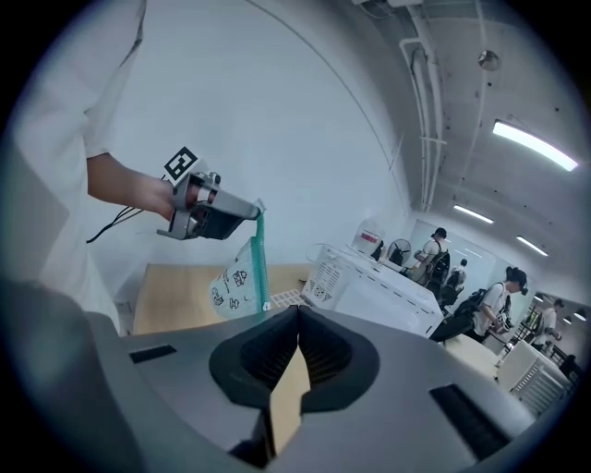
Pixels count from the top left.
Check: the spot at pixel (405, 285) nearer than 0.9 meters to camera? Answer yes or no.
Yes.
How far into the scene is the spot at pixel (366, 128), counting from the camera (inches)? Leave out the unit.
41.6
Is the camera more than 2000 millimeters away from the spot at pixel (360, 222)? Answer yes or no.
No.
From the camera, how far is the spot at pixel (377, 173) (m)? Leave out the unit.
1.487
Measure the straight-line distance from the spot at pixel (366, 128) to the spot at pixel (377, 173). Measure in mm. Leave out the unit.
592
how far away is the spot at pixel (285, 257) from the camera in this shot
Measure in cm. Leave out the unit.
105.3
